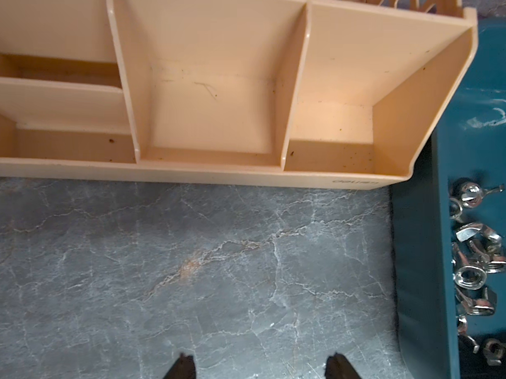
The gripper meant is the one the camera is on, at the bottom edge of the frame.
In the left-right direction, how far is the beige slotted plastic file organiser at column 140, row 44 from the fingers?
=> The off-center distance of the beige slotted plastic file organiser at column 140, row 44 from the gripper centerline is 6.3 centimetres left.
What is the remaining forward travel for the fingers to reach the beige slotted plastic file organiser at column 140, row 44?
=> Looking down the gripper's axis, the fingertips are behind the beige slotted plastic file organiser at column 140, row 44 by 10.5 centimetres.
